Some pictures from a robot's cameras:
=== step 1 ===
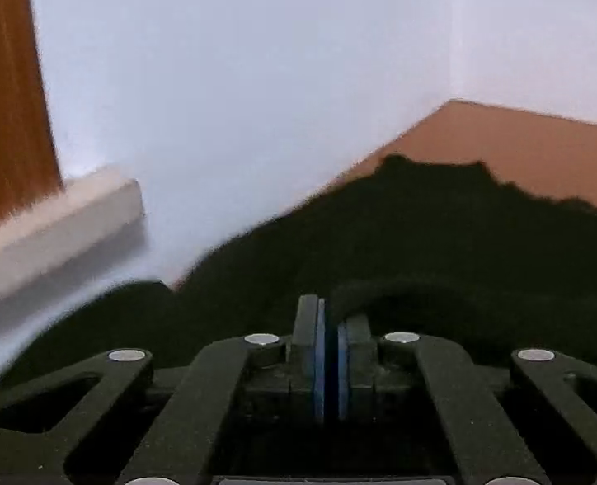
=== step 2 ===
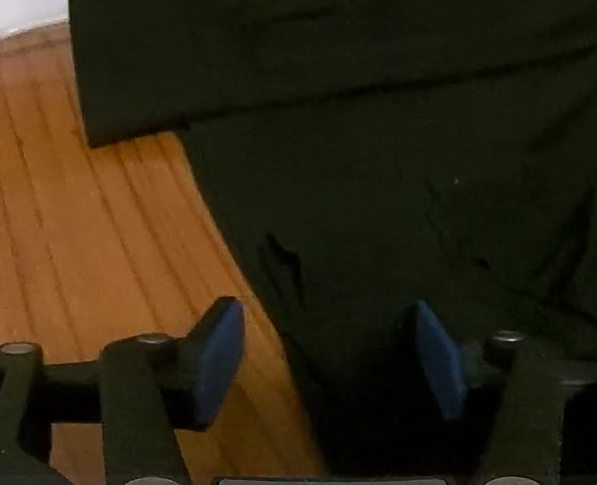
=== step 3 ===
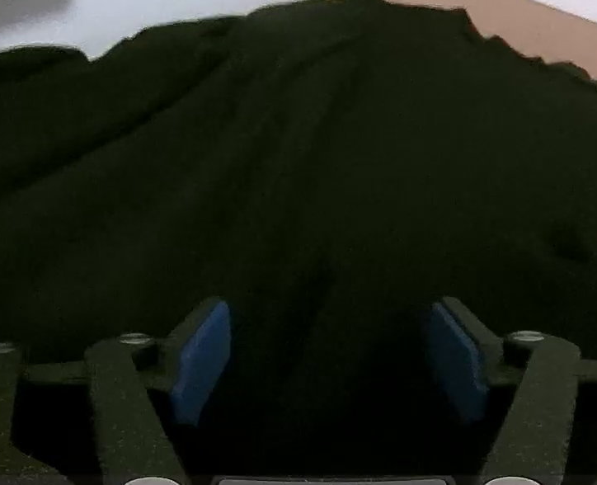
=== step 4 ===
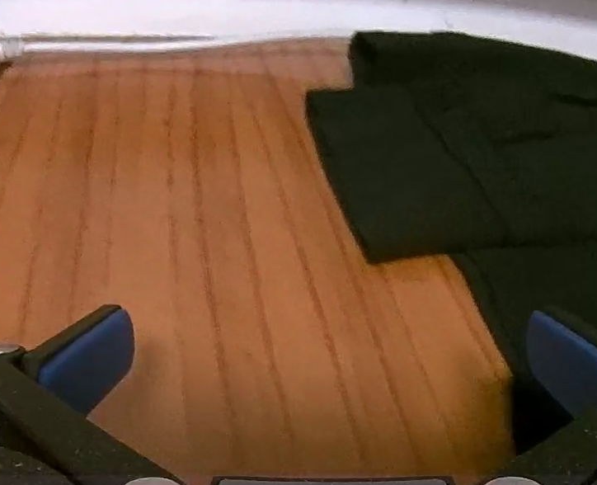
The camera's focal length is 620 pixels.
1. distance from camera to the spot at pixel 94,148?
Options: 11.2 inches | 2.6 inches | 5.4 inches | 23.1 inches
11.2 inches
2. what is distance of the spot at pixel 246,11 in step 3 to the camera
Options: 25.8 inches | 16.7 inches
16.7 inches
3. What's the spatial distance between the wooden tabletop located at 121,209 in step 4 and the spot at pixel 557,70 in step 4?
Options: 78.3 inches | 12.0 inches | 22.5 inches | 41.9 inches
12.0 inches
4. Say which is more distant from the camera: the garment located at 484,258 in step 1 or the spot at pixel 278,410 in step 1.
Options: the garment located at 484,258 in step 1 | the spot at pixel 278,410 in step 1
the garment located at 484,258 in step 1
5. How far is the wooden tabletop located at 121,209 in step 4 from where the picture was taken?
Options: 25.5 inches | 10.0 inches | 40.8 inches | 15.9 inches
10.0 inches
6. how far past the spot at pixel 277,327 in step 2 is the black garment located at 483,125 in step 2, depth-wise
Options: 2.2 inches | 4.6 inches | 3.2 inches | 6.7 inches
3.2 inches
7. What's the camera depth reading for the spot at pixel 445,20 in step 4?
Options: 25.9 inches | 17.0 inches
17.0 inches
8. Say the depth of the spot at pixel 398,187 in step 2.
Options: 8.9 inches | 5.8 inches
8.9 inches
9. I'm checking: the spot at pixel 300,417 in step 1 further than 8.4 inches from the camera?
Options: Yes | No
No
